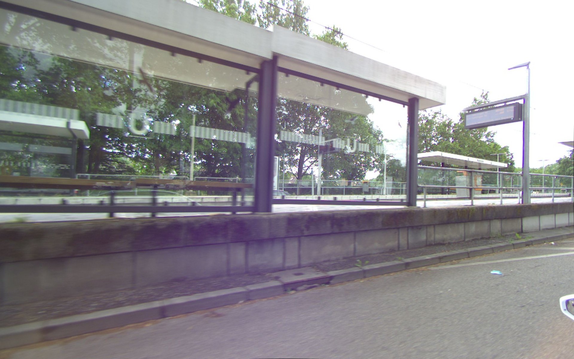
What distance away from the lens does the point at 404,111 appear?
7749mm

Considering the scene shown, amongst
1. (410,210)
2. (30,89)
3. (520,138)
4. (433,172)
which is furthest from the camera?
(433,172)

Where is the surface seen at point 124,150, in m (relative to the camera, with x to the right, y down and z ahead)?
(-12.13, -2.21, 21.67)

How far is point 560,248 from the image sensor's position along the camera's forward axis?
23.4 feet

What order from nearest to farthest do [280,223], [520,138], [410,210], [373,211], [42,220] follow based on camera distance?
[42,220]
[280,223]
[373,211]
[410,210]
[520,138]

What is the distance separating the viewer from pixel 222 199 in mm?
13237

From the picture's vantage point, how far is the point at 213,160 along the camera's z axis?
27.6 metres

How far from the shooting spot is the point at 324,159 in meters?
33.0

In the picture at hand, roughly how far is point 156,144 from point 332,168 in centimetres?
2064

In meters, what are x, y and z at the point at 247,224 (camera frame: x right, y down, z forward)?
(-0.60, 0.59, 4.22)

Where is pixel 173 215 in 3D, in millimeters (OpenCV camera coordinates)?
(-1606, 450, 4098)

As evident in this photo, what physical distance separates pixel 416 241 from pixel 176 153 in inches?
872

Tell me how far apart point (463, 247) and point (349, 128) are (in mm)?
26642

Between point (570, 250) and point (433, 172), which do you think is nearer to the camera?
point (570, 250)

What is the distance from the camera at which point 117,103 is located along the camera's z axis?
62.8 ft

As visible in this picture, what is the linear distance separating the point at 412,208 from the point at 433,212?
0.67 m

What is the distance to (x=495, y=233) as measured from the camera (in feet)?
26.4

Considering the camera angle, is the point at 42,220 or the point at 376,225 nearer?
the point at 42,220

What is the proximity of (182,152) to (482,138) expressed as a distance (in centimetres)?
4411

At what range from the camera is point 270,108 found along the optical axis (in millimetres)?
4630

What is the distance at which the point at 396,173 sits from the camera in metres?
52.2

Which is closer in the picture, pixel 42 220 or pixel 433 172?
pixel 42 220

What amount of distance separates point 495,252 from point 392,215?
9.27 feet
